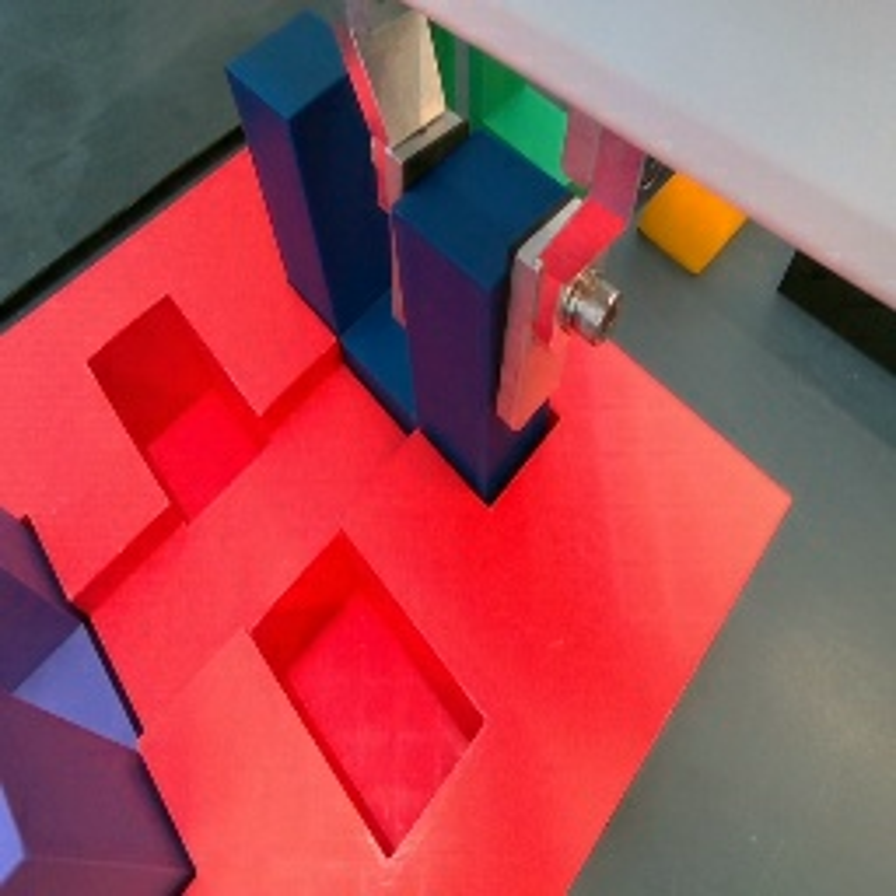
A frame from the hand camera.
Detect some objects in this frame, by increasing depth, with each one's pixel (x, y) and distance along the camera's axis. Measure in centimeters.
purple block: [82, 813], 10.4 cm
red board with slots: [341, 666], 18.9 cm
green block: [498, 99], 25.5 cm
yellow block: [687, 222], 25.7 cm

